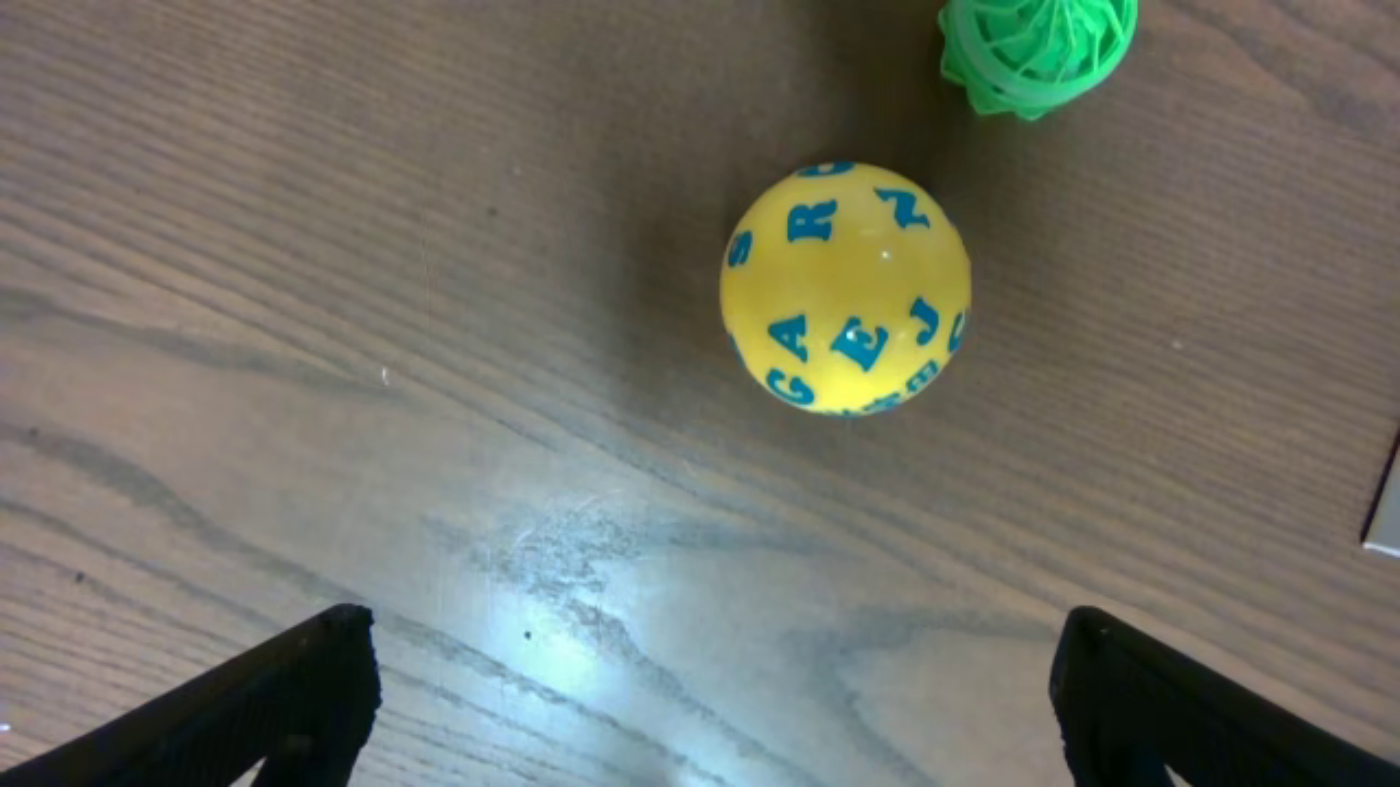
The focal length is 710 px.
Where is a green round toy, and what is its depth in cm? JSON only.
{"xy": [1033, 51], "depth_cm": 19.7}
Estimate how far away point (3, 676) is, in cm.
23.0
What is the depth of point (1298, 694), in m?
0.232
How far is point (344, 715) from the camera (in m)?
0.089
